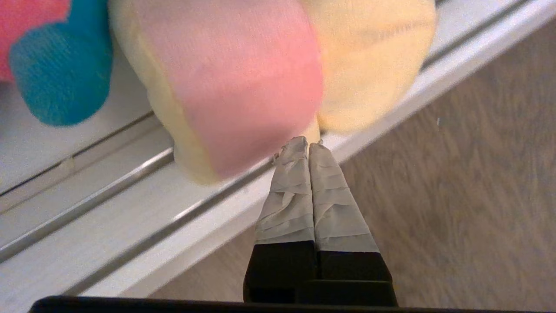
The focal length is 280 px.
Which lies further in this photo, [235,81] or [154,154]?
[154,154]

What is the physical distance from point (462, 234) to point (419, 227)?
0.068 m

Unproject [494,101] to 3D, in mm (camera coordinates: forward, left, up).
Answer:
(356, -277, 74)

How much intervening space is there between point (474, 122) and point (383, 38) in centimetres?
28.3

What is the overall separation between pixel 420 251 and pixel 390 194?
7.7 cm

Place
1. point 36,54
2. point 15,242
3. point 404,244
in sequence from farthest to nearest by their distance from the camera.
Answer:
point 404,244
point 15,242
point 36,54

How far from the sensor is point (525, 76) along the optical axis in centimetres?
37.4

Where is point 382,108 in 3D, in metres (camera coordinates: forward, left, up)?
(0.161, -0.060, 0.029)

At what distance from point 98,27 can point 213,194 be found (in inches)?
4.28

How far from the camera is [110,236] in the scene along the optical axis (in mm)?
167

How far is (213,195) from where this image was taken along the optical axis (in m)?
0.186

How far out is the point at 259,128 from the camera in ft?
0.432

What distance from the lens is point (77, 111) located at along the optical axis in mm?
116

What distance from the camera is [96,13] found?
11.8 cm

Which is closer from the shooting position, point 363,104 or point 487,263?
point 363,104

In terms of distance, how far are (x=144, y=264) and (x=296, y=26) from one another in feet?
0.528

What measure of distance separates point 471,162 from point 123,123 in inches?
14.73

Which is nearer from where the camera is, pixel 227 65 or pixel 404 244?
pixel 227 65

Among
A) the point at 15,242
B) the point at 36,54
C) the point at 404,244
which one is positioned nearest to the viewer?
the point at 36,54

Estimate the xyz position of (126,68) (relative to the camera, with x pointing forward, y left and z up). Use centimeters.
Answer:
(16.1, 8.6, 5.2)

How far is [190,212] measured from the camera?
7.18 inches

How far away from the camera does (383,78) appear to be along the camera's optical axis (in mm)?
149

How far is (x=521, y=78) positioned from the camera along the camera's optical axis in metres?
0.372
